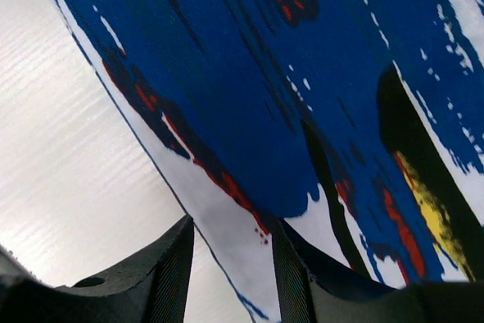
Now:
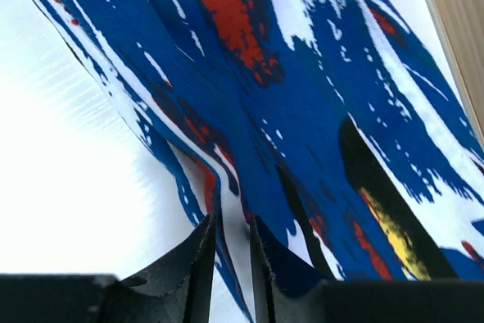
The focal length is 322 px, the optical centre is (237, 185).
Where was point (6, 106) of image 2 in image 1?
out of view
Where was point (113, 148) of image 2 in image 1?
[58, 43]
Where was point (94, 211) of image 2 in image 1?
[46, 118]
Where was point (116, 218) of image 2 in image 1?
[71, 126]
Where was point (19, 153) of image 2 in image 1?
out of view
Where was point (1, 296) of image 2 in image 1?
on the gripper
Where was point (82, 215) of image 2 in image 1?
[33, 122]
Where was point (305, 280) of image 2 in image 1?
on the gripper
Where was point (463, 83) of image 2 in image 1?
out of view
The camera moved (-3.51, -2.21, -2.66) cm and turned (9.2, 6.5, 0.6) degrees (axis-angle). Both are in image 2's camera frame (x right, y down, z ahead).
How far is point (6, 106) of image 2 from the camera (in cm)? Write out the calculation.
In image 1: out of view, so can't triangulate
Depth ≈ 16.6 cm
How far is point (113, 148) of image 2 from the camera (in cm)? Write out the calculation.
In image 1: (58, 43)
Lens distortion: small
Corrected for the turn = (58, 43) rotated by (-9.2, -6.5, -0.6) degrees = (18, 96)
Shift in x = 18 − 113 = -95 px
Pixels from centre = 18 − 237 = -219 px
Depth = (focal length × move right − pixels from centre × move ahead) / shift = (322 × (-3.51) − (-219) × (-2.66)) / (-95) = (-1130.22 − 582.54) / (-95) = -1712.76 / (-95) = 18.0 cm
